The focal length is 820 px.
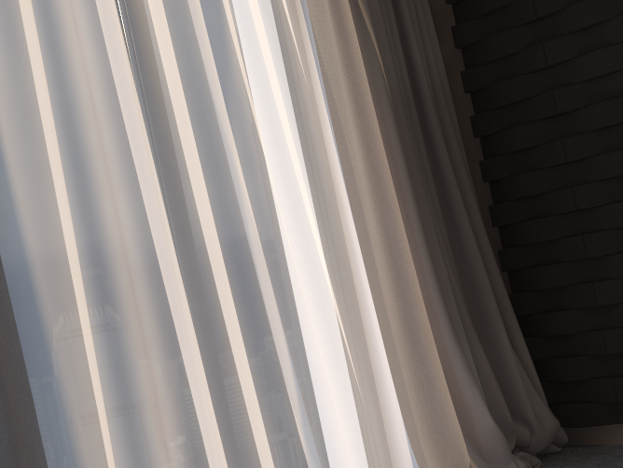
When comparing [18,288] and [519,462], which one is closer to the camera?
[18,288]

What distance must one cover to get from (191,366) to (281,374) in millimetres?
380

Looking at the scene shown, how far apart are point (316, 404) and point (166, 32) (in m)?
1.16

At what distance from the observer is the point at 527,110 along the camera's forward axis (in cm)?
342

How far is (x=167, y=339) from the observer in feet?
6.57

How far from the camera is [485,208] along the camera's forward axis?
367 centimetres

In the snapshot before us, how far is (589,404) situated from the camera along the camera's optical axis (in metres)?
3.36

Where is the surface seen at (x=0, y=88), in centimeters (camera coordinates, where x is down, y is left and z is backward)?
(-31, 66, -178)

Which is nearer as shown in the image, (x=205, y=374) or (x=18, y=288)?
(x=18, y=288)

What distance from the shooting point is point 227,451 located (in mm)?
2158

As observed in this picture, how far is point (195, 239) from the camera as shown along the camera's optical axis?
2.14 meters

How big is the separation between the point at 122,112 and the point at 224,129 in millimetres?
366

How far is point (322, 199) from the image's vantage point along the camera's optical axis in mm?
2753

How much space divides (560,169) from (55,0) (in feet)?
7.15

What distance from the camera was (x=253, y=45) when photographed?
257 cm

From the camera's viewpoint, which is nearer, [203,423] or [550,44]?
[203,423]

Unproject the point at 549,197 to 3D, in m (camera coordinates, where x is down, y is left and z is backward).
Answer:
(-0.15, -1.00, -3.39)

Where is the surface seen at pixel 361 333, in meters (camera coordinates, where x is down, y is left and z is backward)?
(0.34, -0.17, -2.80)

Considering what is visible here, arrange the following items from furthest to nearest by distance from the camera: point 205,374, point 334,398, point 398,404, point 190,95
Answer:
point 398,404
point 334,398
point 190,95
point 205,374

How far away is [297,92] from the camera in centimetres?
273

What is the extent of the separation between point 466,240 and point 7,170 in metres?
2.03

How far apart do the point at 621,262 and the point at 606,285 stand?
0.37 feet

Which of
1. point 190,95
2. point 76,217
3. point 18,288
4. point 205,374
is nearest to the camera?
point 18,288
